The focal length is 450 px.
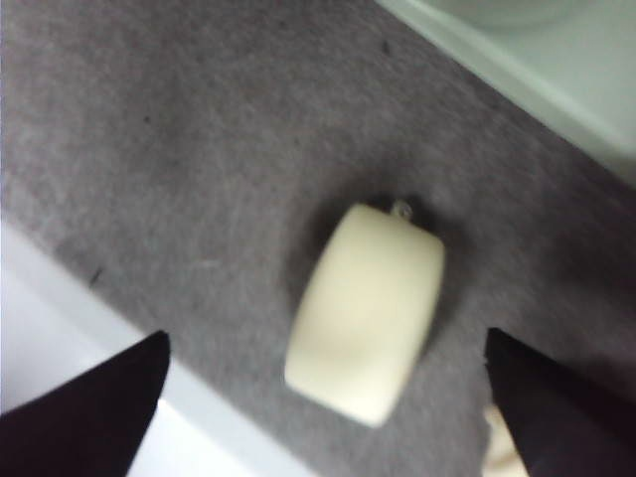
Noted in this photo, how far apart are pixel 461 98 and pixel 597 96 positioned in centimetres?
5.4

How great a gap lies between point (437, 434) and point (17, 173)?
0.195 meters

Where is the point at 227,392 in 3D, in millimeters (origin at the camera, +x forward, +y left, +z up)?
(180, 40, -62)

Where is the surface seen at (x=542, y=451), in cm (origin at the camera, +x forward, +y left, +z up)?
(9.6, -4.6, -4.6)

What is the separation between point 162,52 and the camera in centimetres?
16.3

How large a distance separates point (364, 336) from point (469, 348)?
0.055 metres

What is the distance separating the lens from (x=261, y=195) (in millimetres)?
164

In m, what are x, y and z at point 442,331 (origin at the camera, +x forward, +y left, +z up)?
(0.158, -0.041, -0.033)

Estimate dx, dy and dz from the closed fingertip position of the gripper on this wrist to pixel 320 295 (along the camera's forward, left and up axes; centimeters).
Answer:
(0.2, 0.3, 1.3)

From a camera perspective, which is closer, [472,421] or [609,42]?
[609,42]

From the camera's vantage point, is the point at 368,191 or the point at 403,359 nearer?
the point at 403,359

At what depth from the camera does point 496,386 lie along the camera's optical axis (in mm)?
115

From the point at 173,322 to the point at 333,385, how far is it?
83 mm

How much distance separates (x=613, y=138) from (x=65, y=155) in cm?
18.4

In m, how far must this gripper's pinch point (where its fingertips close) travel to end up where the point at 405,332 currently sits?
0.021

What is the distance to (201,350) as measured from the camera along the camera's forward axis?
0.179 meters

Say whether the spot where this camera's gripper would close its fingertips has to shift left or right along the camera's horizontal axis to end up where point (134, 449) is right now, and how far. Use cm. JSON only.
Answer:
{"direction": "left", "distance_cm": 4.6}

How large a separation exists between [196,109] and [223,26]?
0.030m

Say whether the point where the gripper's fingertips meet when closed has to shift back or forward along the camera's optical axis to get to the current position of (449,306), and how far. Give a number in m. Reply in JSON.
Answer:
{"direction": "forward", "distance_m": 0.033}

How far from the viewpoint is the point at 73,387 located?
0.298 feet

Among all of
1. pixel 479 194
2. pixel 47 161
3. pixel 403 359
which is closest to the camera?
pixel 403 359

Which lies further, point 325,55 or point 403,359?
point 325,55

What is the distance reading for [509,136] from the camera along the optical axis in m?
0.144

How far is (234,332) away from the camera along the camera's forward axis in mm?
175

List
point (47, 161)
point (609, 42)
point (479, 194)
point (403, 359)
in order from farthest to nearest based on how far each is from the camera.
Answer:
point (47, 161) > point (479, 194) > point (403, 359) > point (609, 42)

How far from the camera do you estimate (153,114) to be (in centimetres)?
16.8

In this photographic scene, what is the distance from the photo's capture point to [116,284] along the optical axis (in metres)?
0.183
